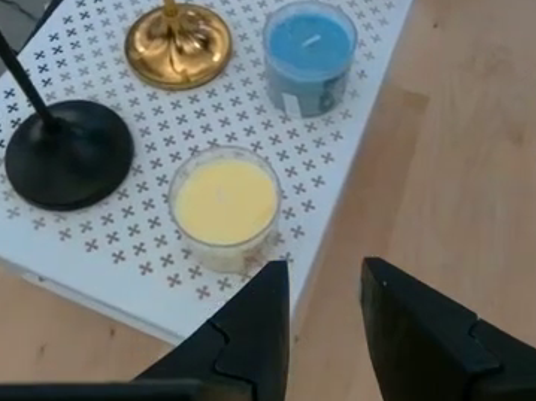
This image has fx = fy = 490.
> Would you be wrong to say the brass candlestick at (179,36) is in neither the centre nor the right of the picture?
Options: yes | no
no
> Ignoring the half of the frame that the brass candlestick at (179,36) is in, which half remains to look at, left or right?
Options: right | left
right
